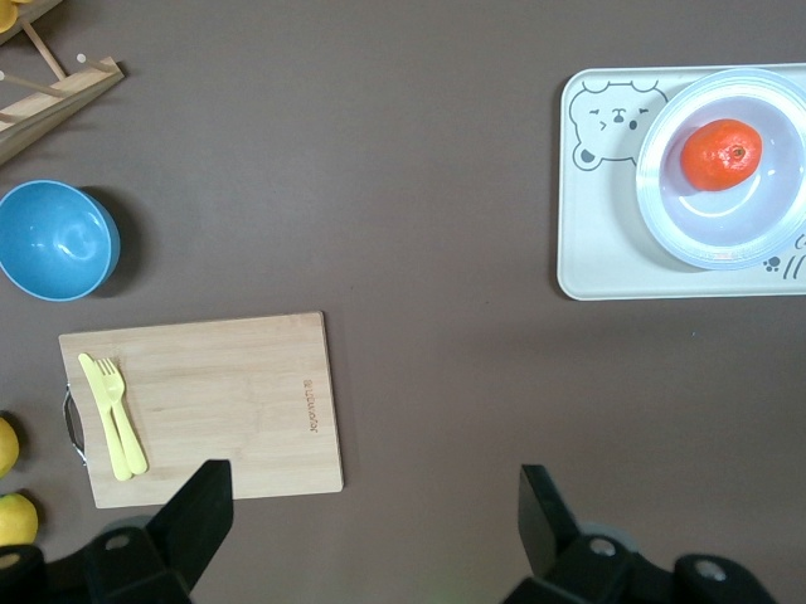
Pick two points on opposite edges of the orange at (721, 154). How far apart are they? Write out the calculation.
Physical span ~ 7.5 cm
Opposite edges: (705, 125), (738, 184)
Span in the image = sqrt((738 - 705)**2 + (184 - 125)**2) = 68 px
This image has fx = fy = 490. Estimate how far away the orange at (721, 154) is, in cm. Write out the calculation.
Distance from the camera = focal length * physical span / span in the image = 490 * 7.5 / 68 = 54.0 cm
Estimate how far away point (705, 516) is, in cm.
65.0
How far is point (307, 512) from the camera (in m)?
0.66
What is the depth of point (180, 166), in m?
0.58
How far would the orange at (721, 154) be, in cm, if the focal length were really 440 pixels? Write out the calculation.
Distance from the camera = focal length * physical span / span in the image = 440 * 7.5 / 68 = 48.5 cm
